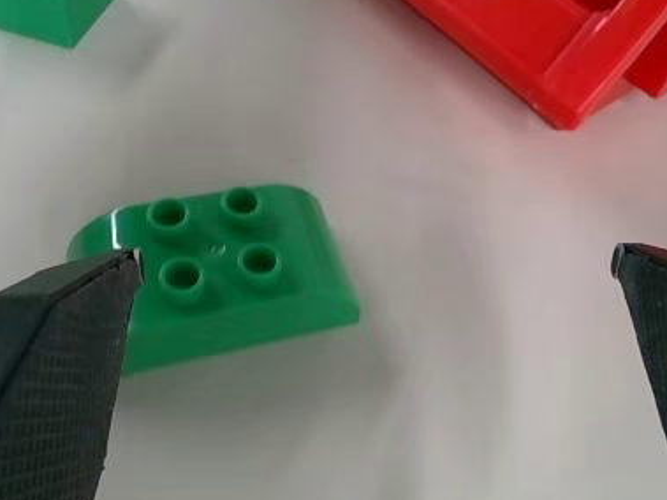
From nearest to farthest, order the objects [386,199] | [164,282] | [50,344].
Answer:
[50,344], [164,282], [386,199]

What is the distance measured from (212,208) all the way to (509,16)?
10.4 centimetres

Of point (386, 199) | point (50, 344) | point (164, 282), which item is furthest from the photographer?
point (386, 199)

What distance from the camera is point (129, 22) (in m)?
0.227

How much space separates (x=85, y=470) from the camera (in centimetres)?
8.2

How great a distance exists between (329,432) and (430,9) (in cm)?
12.8

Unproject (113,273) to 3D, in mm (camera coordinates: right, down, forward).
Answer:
(-29, 3, 92)

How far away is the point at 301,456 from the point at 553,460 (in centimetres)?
5.6

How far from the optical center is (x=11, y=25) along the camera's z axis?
0.209m

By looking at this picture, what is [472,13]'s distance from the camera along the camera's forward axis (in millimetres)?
199

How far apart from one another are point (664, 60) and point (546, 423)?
0.114m

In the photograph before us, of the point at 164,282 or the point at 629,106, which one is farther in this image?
the point at 629,106

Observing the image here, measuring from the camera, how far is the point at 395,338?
0.170m

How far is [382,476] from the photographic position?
152mm

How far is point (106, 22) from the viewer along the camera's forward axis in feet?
0.740

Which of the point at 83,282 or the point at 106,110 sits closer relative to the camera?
the point at 83,282

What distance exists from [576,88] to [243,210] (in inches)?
3.78

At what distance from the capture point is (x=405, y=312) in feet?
0.572

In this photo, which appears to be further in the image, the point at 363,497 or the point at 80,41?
the point at 80,41

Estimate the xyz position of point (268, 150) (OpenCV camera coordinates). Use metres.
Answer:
(-0.019, -0.029, 0.202)

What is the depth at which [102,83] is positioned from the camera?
0.687 ft

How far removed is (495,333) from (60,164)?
0.123 metres

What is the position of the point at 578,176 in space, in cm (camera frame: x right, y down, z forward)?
(7.5, -2.3, 21.1)
